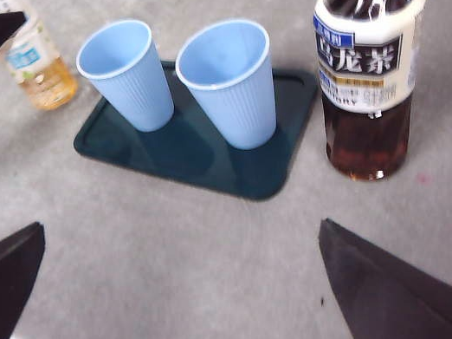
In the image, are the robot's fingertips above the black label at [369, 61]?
No.

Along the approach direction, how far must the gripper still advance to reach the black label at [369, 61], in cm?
The black label at [369, 61] is 12.7 cm ahead.

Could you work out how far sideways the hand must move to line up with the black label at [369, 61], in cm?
Roughly 10.9 cm to the right for the black label at [369, 61].

